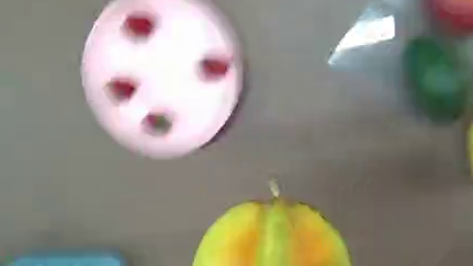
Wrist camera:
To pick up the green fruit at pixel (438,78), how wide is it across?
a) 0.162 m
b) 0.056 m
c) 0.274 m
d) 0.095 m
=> b)
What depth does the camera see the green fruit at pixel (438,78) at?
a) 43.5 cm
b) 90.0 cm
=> a)
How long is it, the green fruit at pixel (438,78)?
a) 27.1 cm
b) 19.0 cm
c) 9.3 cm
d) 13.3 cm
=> c)
